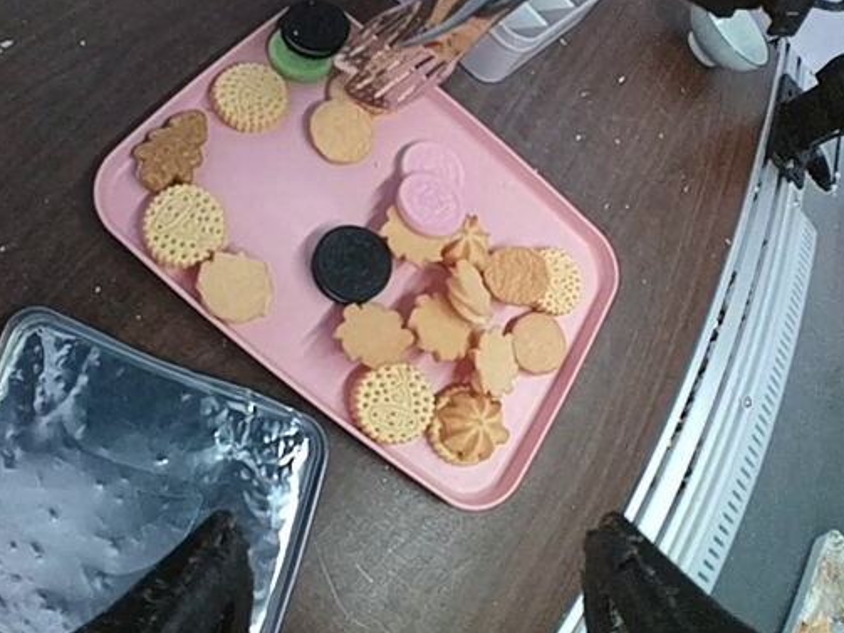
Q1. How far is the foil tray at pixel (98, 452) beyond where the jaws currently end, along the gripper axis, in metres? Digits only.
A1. 0.119

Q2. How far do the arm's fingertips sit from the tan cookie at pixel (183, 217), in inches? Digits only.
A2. 9.7

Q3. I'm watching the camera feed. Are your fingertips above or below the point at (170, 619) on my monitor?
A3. Above.

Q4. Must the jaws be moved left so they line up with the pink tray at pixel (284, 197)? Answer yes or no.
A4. Yes.

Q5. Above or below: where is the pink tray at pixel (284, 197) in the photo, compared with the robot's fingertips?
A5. Above.

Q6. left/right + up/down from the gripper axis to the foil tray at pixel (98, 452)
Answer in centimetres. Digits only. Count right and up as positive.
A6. (-16.4, -10.9)

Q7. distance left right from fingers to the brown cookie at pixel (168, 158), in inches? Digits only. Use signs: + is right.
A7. -5.6

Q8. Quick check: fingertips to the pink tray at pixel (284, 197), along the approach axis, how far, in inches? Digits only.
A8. 9.8

